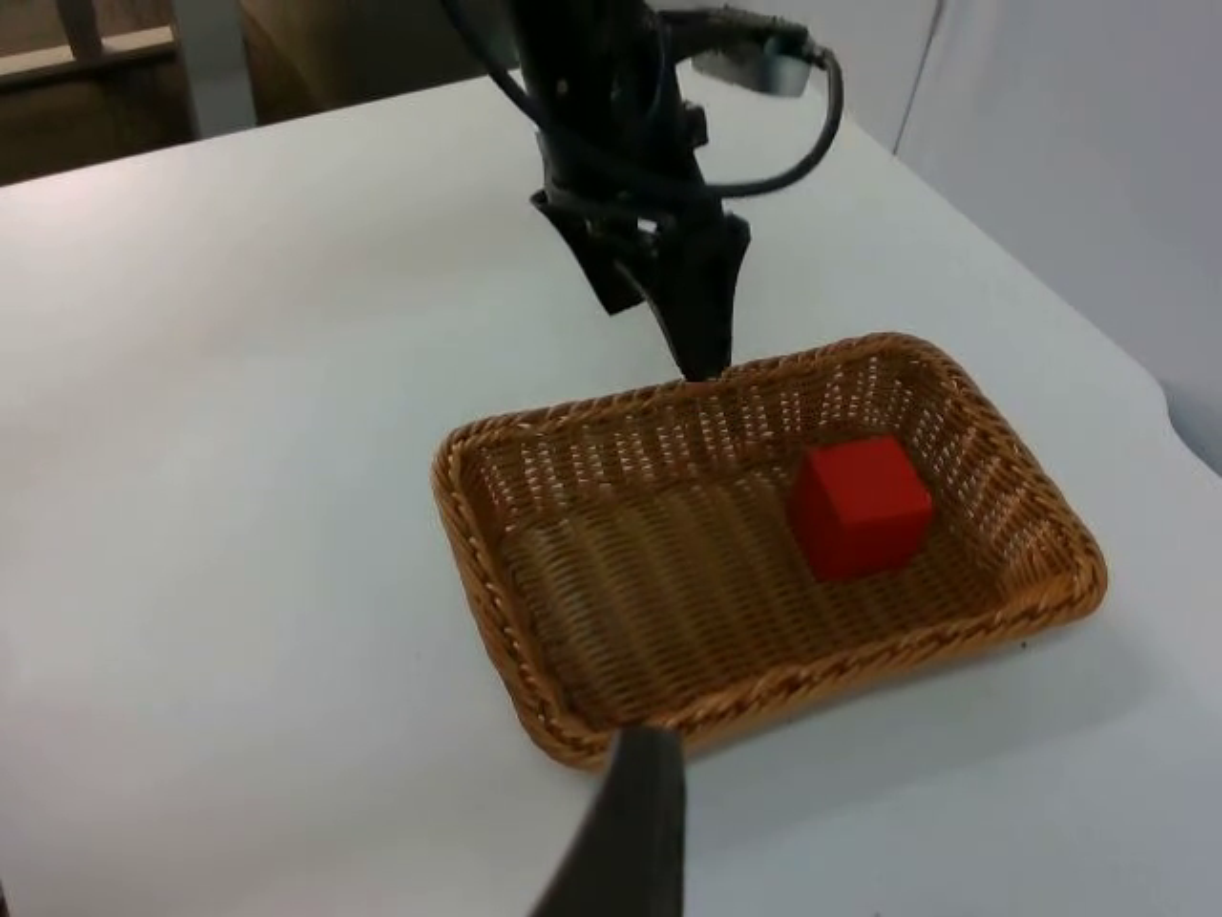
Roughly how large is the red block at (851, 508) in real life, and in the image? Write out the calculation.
Real size: about 7.2 cm
Edges: (791, 522), (927, 491)
Size in pixels = sqrt((927 - 791)^2 + (522 - 491)^2) = 139 px
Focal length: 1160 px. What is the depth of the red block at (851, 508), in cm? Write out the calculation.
Distance = focal length * real size / size in pixels = 1160 * 7.2 / 139 = 60.1 cm
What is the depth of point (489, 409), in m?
0.677
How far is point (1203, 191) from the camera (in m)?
0.669
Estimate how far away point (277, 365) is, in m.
0.684
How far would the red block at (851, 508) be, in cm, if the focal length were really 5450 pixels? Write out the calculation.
Distance = focal length * real size / size in pixels = 5450 * 7.2 / 139 = 282.3 cm
